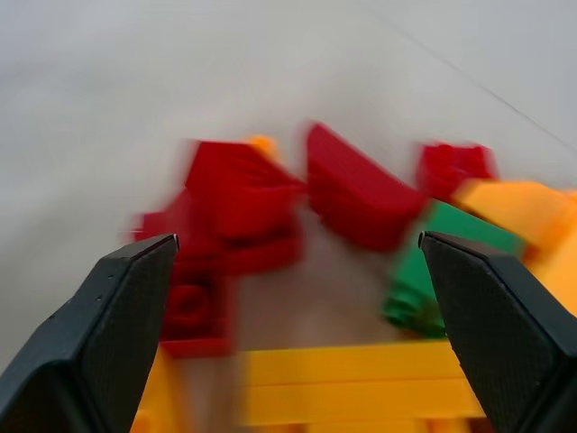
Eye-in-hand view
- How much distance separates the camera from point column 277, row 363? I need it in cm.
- Estimated at 10.4 cm.
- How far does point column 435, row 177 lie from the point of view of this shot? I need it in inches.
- Approximately 5.8 in.
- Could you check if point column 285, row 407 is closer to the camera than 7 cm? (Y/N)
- N
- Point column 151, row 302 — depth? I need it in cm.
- About 7.9 cm.
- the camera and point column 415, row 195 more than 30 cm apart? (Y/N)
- N
